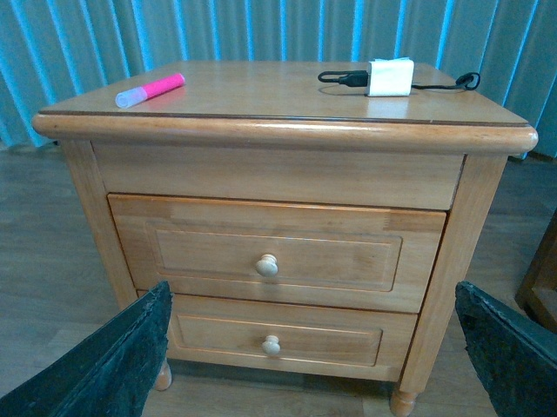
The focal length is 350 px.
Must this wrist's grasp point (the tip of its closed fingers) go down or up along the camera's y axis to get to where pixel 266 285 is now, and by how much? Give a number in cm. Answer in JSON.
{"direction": "down", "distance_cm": 6.8}

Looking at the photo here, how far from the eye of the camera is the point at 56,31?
128.9 centimetres

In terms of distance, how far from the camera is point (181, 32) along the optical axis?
128.0 cm

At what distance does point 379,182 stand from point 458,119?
0.286 ft

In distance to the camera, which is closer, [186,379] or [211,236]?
[211,236]

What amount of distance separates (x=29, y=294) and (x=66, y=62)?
0.96m

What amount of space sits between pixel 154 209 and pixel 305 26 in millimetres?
1083

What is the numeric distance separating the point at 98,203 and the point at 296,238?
0.23m

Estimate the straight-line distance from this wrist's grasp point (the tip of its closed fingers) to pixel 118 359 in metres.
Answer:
0.05

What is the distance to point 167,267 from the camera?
0.44 m

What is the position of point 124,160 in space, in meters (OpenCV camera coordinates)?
(-0.162, -0.055, 0.362)

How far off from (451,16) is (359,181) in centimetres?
118.8

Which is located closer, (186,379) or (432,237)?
(432,237)

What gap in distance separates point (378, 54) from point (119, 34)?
0.95 meters

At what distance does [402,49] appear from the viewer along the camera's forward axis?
1.25 metres

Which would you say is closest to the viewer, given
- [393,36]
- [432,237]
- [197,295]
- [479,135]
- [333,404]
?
[479,135]

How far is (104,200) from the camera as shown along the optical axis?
39.4 centimetres

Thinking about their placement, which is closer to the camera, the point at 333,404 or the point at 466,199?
the point at 466,199

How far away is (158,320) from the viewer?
0.09 metres

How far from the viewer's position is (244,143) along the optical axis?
1.076 feet

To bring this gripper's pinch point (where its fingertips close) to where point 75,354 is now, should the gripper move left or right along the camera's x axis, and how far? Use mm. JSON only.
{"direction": "left", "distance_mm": 48}

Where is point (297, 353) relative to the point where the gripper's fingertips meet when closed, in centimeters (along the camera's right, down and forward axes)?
(1.8, 18.1, 39.9)

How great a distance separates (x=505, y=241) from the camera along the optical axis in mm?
988

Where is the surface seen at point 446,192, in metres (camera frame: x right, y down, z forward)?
(0.162, -0.020, 0.335)

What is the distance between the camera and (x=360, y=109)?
33.6 cm

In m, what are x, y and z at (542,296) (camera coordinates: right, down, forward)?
(0.571, 0.182, 0.743)

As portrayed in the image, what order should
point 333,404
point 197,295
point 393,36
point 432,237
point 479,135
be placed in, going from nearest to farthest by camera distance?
point 479,135, point 432,237, point 197,295, point 333,404, point 393,36
